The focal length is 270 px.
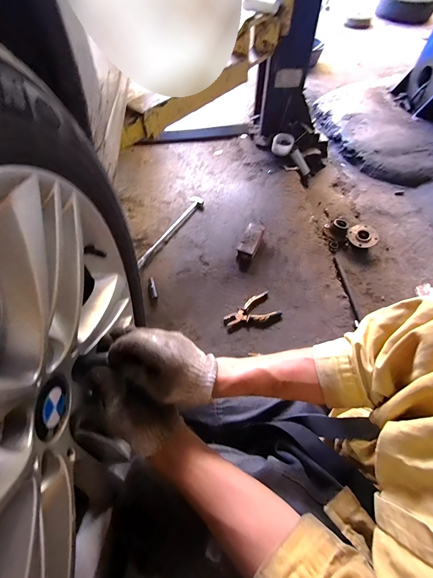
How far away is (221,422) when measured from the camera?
0.528 meters

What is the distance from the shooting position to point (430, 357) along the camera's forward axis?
0.254 meters

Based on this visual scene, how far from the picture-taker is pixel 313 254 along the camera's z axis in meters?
1.114

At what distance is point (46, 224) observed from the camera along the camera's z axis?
24.9cm

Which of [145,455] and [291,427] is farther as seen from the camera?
[291,427]

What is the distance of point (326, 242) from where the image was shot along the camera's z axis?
119.8 cm

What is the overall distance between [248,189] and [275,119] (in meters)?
0.487

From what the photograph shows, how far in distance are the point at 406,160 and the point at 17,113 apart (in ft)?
5.851

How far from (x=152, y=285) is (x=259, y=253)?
17.48 inches

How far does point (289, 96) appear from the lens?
1.403 m

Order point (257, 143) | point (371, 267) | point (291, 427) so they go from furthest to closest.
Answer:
point (257, 143), point (371, 267), point (291, 427)

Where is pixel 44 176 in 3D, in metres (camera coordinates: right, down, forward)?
(-0.148, -0.097, 0.235)

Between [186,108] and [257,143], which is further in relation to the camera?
[257,143]

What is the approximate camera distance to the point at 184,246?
45.40 inches

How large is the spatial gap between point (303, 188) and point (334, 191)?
220mm

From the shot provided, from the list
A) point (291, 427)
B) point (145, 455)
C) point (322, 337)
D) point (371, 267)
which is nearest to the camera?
point (145, 455)

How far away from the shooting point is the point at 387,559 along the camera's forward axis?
245 millimetres

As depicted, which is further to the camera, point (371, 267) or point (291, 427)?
point (371, 267)

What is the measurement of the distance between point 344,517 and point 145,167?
1.579 m

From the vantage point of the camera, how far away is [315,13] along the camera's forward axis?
3.690 feet

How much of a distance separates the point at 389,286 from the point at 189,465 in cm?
109.2

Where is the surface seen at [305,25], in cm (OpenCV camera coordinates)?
(37.2, -110.2, 114.1)

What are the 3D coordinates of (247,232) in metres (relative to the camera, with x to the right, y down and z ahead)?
(0.126, -0.231, 1.125)
